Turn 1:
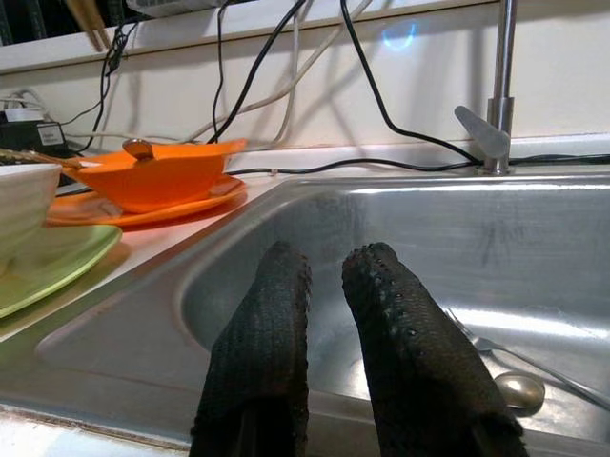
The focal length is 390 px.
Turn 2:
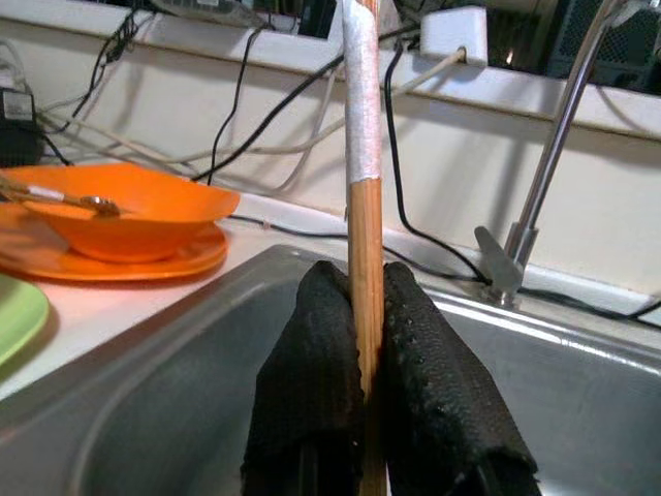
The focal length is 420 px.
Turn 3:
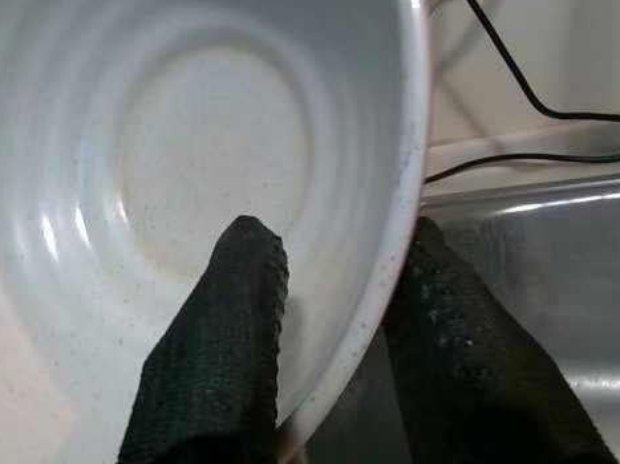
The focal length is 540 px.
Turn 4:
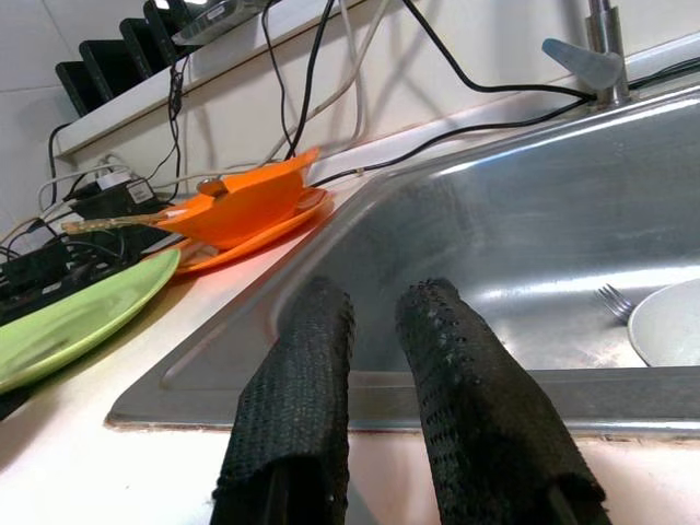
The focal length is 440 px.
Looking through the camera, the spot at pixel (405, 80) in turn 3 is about 73 mm away.
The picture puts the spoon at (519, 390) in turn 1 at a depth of 355 mm.
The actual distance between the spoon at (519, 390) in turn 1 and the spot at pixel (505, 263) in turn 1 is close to 137 mm.
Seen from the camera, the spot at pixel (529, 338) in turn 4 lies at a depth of 426 mm.
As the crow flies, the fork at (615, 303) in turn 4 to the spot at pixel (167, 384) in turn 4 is 402 mm.
